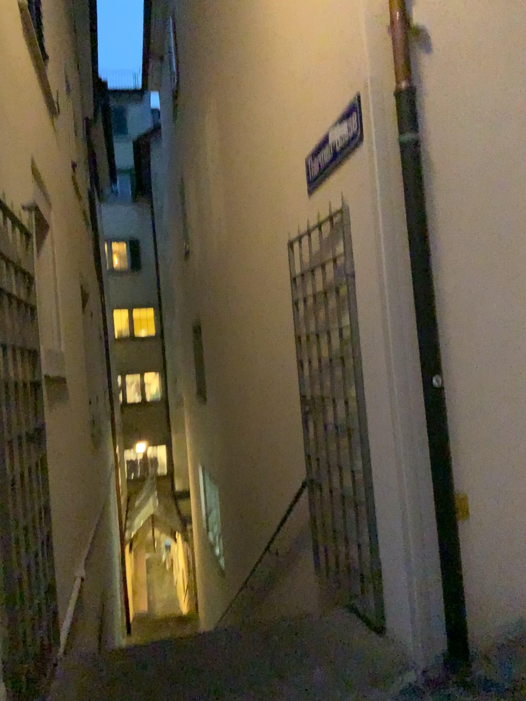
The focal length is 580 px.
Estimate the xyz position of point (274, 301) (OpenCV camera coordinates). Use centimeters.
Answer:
(10, -33, 458)

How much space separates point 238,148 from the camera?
4613 mm

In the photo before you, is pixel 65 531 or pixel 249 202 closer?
pixel 65 531

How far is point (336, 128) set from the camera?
9.55 ft

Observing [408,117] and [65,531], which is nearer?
[408,117]

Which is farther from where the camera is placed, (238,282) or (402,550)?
(238,282)

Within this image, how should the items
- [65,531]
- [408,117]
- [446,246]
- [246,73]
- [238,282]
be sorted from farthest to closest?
[238,282]
[246,73]
[65,531]
[446,246]
[408,117]

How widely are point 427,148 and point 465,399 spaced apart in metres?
1.21

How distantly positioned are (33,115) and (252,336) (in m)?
2.49

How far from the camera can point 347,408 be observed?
3119 mm

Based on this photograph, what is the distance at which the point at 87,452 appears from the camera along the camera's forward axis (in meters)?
4.38

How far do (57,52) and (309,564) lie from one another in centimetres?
416

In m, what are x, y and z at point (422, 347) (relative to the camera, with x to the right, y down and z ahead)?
(0.69, 0.02, 2.51)

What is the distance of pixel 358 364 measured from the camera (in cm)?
292

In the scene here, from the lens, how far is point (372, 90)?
104 inches

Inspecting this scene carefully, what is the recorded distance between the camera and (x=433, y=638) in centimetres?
252

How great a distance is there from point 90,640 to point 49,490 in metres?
0.89

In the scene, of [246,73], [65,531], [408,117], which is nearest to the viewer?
[408,117]

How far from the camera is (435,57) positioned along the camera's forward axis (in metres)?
2.83

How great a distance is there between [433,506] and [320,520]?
4.56 ft

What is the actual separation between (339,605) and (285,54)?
11.2 ft

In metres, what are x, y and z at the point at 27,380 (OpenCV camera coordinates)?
(-1.04, 0.17, 2.58)

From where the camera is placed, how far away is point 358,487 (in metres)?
3.05
